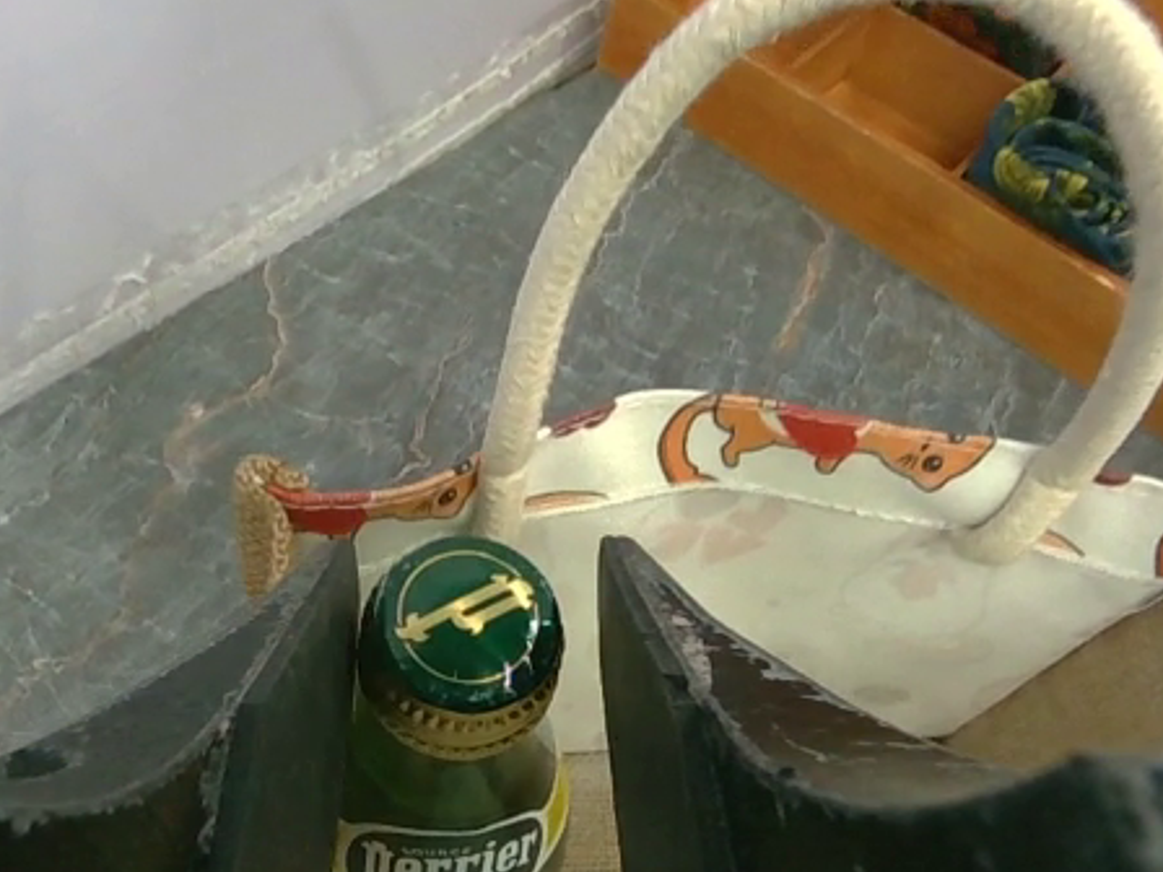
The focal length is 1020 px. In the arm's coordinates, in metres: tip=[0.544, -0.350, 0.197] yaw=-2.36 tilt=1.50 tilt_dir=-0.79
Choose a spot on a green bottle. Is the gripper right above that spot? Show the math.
Green bottle: at (455, 792)
Spot straight below the gripper: (474, 559)
Gap right in the picture ≈ -0.001 m
Gap up in the picture ≈ -0.025 m
Picture right, in the arm's axes = (cos(yaw), sin(yaw)) = (cos(-2.36), sin(-2.36)) = (-0.710, -0.704)
Picture up, in the arm's axes = (-sin(yaw), cos(yaw)) = (0.704, -0.710)
Move = gap right × picture right + gap up × picture up = -0.001 × (-0.710, -0.704) + (-0.025) × (0.704, -0.710) = (-0.017, 0.018) m
Goal = tip + move = (0.544, -0.350) + (-0.017, 0.018) = (0.527, -0.332) m
Distance to move = √((-0.017)² + 0.018²) = 0.025 m
Lined up (within 0.02 m)? 0.025 ≥ 0.02, so no
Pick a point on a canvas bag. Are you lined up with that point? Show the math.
Canvas bag: at (1021, 600)
Spot straight below the gripper: (474, 559)
Gap right in the picture ≈ 0.131 m
Gap up in the picture ≈ 0.031 m, ignoring height (the point only appears below the landing spot because of the viewpoint)
Picture right, in the arm's axes = (cos(yaw), sin(yaw)) = (cos(-2.36), sin(-2.36)) = (-0.710, -0.704)
Picture up, in the arm's axes = (-sin(yaw), cos(yaw)) = (0.704, -0.710)
Move = gap right × picture right + gap up × picture up = 0.131 × (-0.710, -0.704) + 0.031 × (0.704, -0.710) = (-0.071, -0.114) m
Goal = tip + move = (0.544, -0.350) + (-0.071, -0.114) = (0.473, -0.464) m
Distance to move = √((-0.071)² + (-0.114)²) = 0.134 m
Lined up (within 0.02 m)? 0.134 ≥ 0.02, so no
